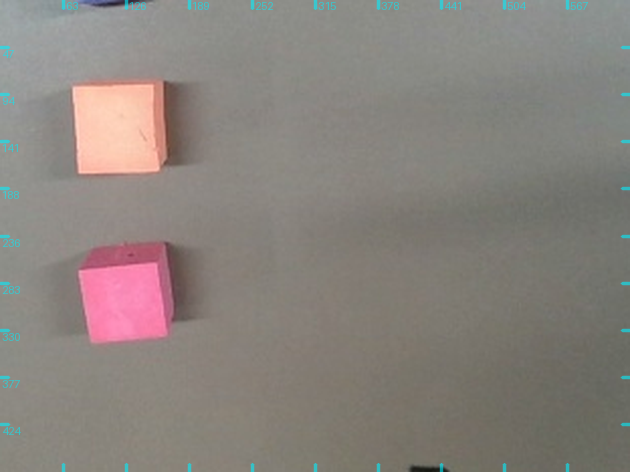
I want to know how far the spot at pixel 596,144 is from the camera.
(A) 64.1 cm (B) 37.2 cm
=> A
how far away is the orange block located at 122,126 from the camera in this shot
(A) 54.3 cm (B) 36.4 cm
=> A
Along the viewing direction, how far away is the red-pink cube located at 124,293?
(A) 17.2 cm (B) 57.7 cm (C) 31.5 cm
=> B
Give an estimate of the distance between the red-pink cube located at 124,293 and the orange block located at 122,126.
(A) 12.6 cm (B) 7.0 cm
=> A
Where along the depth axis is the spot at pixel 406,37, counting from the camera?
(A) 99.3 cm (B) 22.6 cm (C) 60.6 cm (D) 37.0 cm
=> C
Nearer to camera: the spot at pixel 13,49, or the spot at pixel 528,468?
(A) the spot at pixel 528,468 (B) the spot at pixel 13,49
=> B
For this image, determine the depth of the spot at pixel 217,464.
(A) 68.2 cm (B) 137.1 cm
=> A
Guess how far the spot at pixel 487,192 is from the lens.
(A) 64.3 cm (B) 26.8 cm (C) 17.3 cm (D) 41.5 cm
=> A
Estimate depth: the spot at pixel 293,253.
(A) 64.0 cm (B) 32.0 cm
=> A
